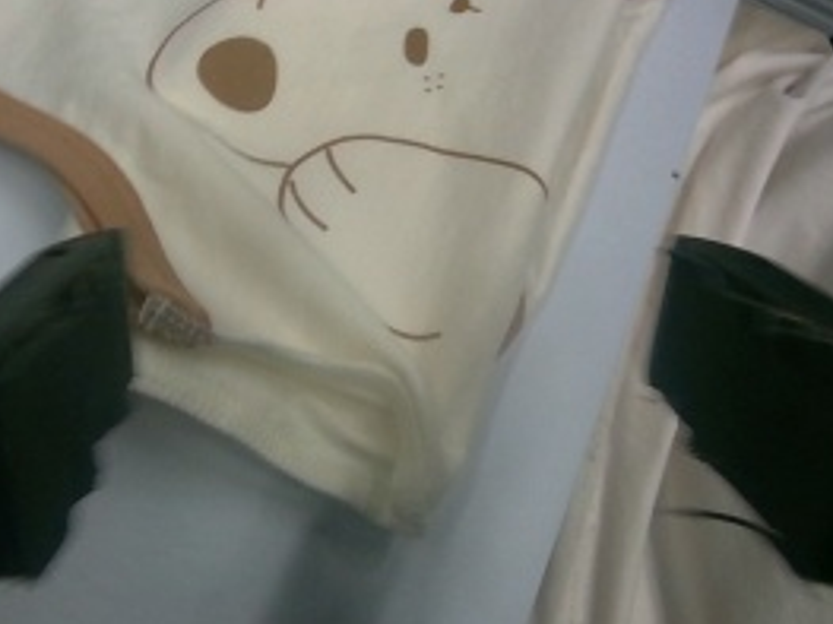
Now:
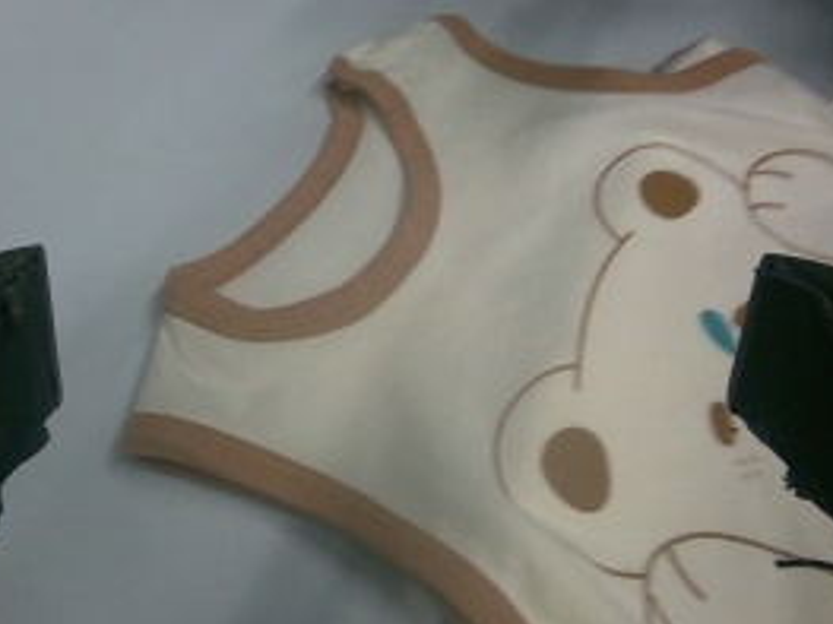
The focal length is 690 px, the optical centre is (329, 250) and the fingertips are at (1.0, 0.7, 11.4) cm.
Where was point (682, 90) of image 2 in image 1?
out of view
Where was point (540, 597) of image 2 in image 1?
[152, 163]
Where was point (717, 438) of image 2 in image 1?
[405, 57]
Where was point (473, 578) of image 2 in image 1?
[85, 147]
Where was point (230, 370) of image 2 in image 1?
out of view
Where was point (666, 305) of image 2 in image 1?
out of view
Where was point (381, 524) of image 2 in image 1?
[2, 105]
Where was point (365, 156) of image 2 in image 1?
out of view
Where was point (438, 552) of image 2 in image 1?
[54, 128]
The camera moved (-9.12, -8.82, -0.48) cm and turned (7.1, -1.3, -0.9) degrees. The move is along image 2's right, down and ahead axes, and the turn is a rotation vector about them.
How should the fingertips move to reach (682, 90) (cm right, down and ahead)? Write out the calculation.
Same point in image 1: out of view, so can't triangulate
Estimated depth: about 27.8 cm
Right of the camera = (x - centre x) * depth / focal length = (682 - 329) * 27.8 / 690 = 14.2 cm
Down from the camera = (y - centre y) * depth / focal length = (90 - 250) * 27.8 / 690 = -6.4 cm
From the fingertips = (right, down, depth) - fingertips = (14.2, -6.4, 27.8) - (1.0, 0.7, 11.4) = (13.2, -7.1, 16.4) cm
Would closing now pinch that exact spot? no
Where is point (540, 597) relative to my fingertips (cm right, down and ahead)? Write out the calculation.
Same point in image 1: (152, 163)
Lens distortion: small
Without the rotation = (152, 163) rotated by (-7.1, 1.3, 0.9) degrees = (171, 247)
Parallax in x = 171 - 540 = -369 px
Pixels from centre = 171 - 329 = -158 px
Depth = (focal length * move right - pixels from centre * move ahead) / parallax = (690 * (-9.12) - (-158) * (-0.48)) / (-369) = (-6292.8 - 75.84) / (-369) = -6368.64 / (-369) = 17.3 cm
Right of the camera = (x - centre x) * depth / focal length = (540 - 329) * 17.3 / 690 = 5.3 cm
Down from the camera = (y - centre y) * depth / focal length = (597 - 250) * 17.3 / 690 = 8.7 cm
From the fingertips = (right, down, depth) - fingertips = (5.3, 8.7, 17.3) - (1.0, 0.7, 11.4) = (4.3, 8.0, 5.9) cm
Would closing now pinch that exact spot? no
